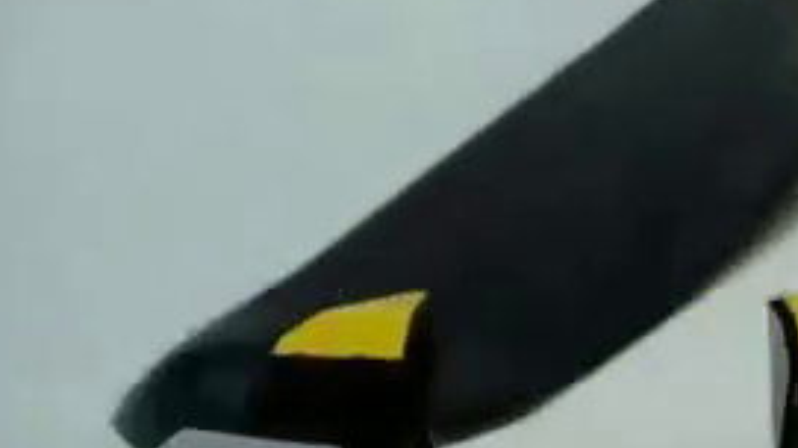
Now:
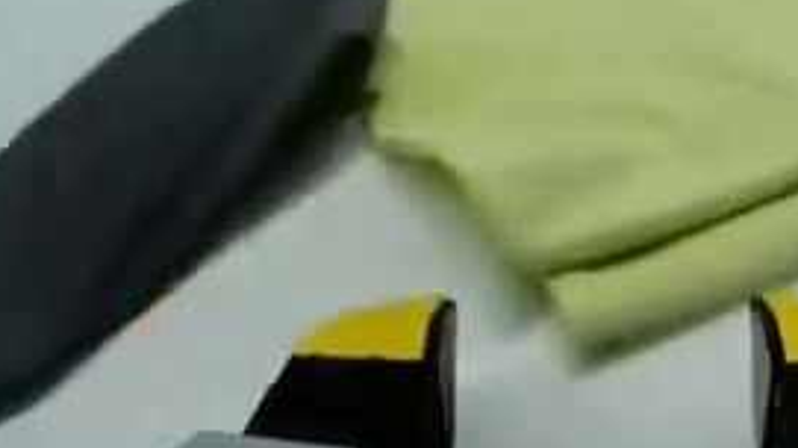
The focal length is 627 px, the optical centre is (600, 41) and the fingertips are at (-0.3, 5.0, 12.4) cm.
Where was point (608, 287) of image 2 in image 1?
out of view
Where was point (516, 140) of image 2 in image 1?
out of view
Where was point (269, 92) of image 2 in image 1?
[746, 139]
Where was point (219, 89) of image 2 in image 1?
[690, 131]
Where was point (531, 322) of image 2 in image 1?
out of view
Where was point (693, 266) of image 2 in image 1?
out of view
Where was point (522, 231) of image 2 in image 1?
out of view
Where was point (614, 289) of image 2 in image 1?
out of view
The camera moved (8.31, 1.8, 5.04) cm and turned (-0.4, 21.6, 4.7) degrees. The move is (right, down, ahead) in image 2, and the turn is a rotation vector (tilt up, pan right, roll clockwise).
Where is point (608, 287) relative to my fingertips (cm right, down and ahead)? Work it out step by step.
Same point in image 1: out of view, so can't triangulate
Depth by eye ≈ 15.3 cm
Right of the camera ≈ 0.2 cm
Down from the camera ≈ 6.3 cm
From the fingertips = (right, down, depth) − fingertips = (0.2, 6.3, 15.3) − (-0.3, 5.0, 12.4) = (0.5, 1.3, 2.9) cm
Between the fingers? no
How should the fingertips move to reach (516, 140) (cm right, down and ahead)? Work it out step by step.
Same point in image 1: out of view, so can't triangulate
Depth by eye ≈ 19.6 cm
Right of the camera = (x − centre x) × depth ÷ focal length = (516 − 600) × 19.6 ÷ 627 = -2.6 cm
Down from the camera = (y − centre y) × depth ÷ focal length = (140 − 41) × 19.6 ÷ 627 = 3.1 cm
From the fingertips = (right, down, depth) − fingertips = (-2.6, 3.1, 19.6) − (-0.3, 5.0, 12.4) = (-2.3, -1.9, 7.2) cm
Between the fingers? no
